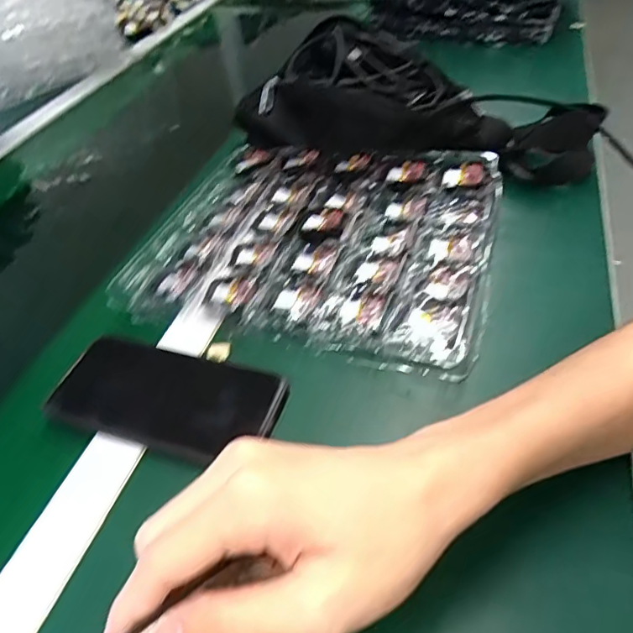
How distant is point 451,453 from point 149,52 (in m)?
1.08

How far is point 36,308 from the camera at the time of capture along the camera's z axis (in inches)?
33.11

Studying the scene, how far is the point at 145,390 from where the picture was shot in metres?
0.38

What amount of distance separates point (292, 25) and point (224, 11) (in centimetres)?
19.8

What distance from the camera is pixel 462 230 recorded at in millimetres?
463

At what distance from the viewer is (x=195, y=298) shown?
449mm

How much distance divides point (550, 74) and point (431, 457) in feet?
2.90

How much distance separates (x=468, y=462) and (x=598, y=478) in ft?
0.34

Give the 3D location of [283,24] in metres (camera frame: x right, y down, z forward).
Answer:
(-0.089, -0.780, 1.430)

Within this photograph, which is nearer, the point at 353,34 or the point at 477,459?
the point at 477,459

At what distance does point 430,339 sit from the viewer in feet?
1.23

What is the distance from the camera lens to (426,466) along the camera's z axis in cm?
23.9

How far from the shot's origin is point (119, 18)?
107.2cm

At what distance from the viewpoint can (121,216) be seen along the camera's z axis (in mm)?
1024

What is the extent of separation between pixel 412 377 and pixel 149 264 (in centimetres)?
24.9

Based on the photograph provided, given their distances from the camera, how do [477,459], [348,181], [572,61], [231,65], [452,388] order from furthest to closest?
1. [231,65]
2. [572,61]
3. [348,181]
4. [452,388]
5. [477,459]

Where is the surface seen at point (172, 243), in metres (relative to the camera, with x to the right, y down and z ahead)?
(-0.131, -0.066, 0.488)

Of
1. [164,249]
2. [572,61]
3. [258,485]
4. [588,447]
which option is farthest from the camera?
[572,61]

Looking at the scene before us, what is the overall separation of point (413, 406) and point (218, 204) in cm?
28.9

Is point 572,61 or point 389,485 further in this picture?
point 572,61

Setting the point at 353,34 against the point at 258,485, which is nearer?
the point at 258,485

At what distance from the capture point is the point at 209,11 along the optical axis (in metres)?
1.26

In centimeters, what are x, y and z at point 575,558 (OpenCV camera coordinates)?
(13.7, 12.8, 28.4)
